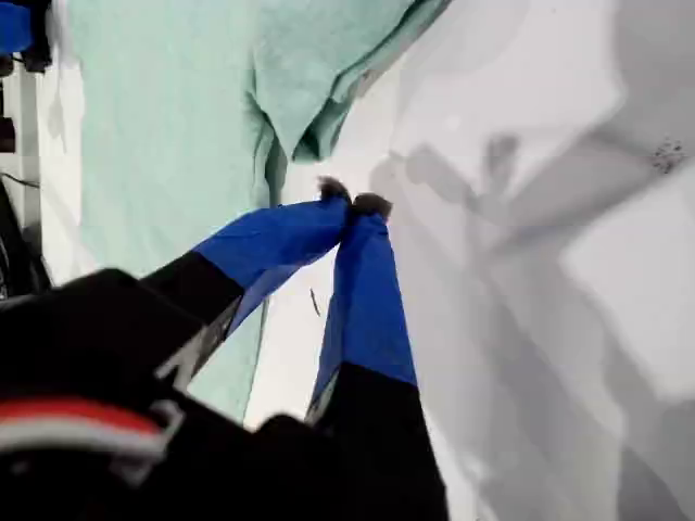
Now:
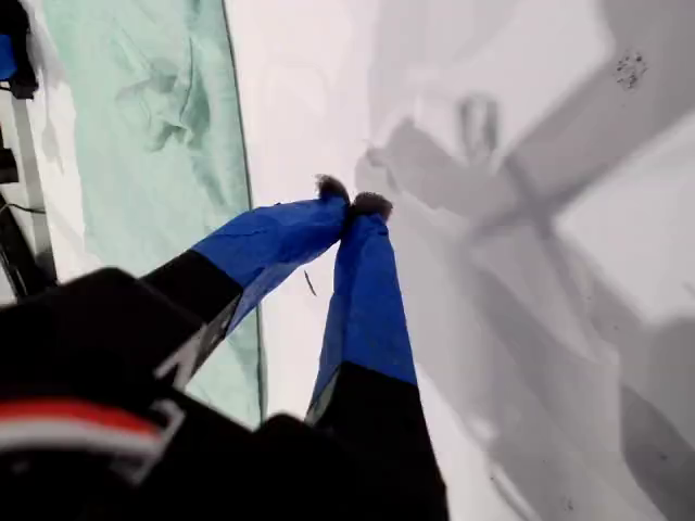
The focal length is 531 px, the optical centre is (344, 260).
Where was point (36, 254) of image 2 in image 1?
[23, 228]
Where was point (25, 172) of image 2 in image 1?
[23, 144]
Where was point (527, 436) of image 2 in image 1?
[521, 482]
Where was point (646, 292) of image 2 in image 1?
[661, 363]
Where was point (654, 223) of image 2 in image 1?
[678, 299]
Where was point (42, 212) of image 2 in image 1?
[36, 186]
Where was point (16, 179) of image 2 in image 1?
[13, 150]
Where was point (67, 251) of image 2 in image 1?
[58, 230]
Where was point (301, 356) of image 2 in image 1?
[297, 371]
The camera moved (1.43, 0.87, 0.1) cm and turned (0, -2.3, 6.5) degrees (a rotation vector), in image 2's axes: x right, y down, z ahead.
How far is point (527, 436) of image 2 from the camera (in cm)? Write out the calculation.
Match in image 1: (521, 482)
Lens distortion: small
Corrected for the turn = (521, 482) rotated by (0, 2.3, -6.5) degrees = (570, 462)
Shift in x = 570 - 527 = 43 px
Pixels from centre = 570 - 344 = 226 px
Depth = (focal length * move right - pixels from centre * move ahead) / shift = (531 * 1.43 - 226 * 0.1) / 43 = (759.33 - 22.6) / 43 = 736.73 / 43 = 17.1 cm
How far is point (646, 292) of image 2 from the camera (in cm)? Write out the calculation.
Match in image 1: (661, 363)
Lens distortion: small
Corrected for the turn = (661, 363) rotated by (0, 2.3, -6.5) degrees = (701, 327)
Shift in x = 701 - 646 = 55 px
Pixels from centre = 701 - 344 = 357 px
Depth = (focal length * move right - pixels from centre * move ahead) / shift = (531 * 1.43 - 357 * 0.1) / 55 = (759.33 - 35.7) / 55 = 723.63 / 55 = 13.2 cm
